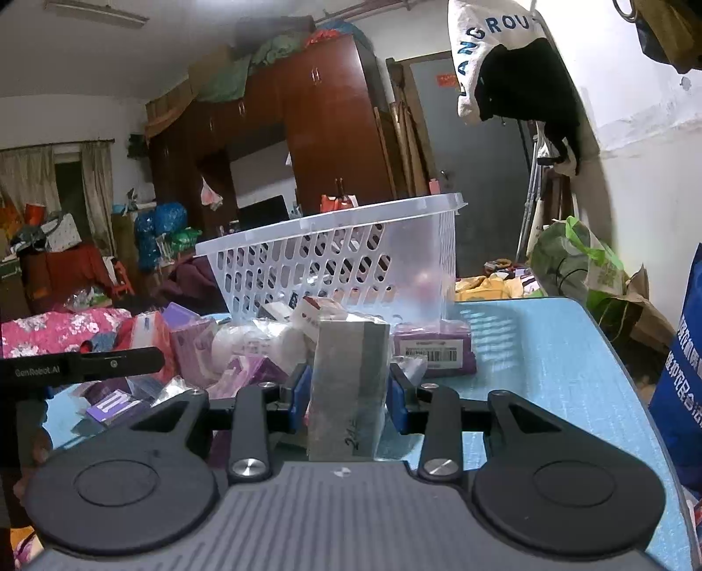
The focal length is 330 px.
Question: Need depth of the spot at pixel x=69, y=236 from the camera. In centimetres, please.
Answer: 223 centimetres

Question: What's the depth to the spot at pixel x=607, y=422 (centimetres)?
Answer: 13 centimetres

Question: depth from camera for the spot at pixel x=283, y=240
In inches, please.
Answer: 11 inches

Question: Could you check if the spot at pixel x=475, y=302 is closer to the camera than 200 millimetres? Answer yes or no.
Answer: no

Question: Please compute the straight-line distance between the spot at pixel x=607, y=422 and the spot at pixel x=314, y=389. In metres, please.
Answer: 0.16 metres

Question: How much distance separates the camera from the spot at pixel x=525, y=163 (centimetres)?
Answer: 219 centimetres

